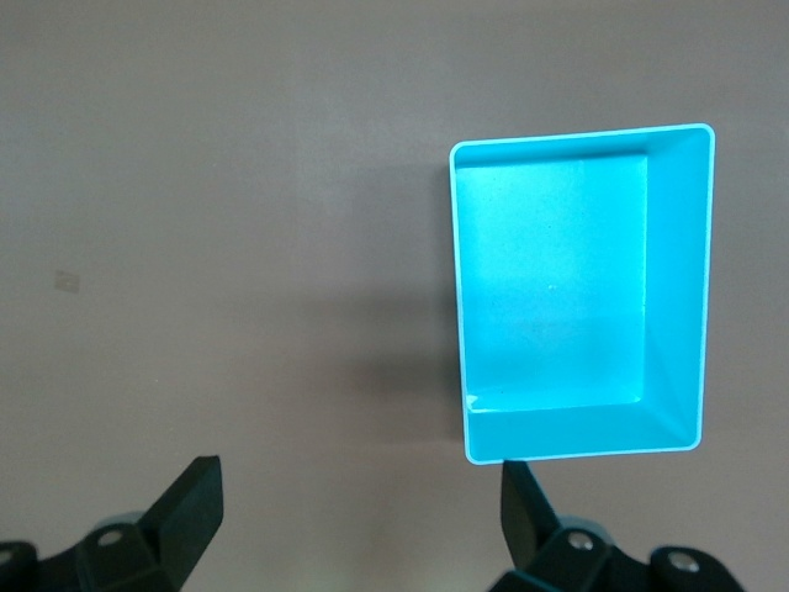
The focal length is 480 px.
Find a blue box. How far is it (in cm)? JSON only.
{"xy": [582, 228], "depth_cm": 54.1}
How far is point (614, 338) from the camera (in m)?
0.564
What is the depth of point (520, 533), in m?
0.124
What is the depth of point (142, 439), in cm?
59.4
